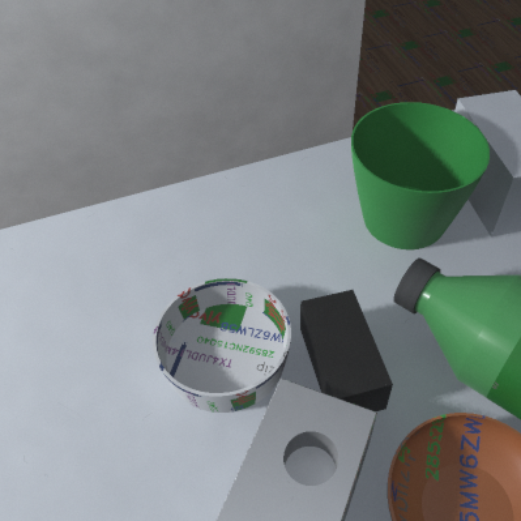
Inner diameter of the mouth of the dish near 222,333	72 millimeters
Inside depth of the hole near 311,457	18 millimeters
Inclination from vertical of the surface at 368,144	11 degrees
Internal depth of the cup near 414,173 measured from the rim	64 millimeters
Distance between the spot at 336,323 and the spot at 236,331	62 millimeters
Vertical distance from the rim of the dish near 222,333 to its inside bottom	20 millimeters
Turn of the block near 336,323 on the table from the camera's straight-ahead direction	11 degrees
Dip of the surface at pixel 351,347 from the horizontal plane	0 degrees
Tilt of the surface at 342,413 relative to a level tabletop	0 degrees
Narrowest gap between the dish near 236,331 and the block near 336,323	9 millimeters
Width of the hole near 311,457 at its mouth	25 millimeters
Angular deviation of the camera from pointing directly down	39 degrees
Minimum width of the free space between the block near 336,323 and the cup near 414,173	57 millimeters
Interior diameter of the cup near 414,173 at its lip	84 millimeters
